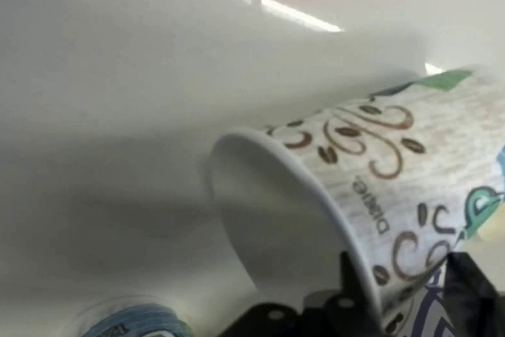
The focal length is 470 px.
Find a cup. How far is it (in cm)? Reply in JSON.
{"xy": [376, 180], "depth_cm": 13.5}
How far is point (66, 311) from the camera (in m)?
0.205
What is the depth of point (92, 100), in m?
0.164
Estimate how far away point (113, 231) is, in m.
0.194
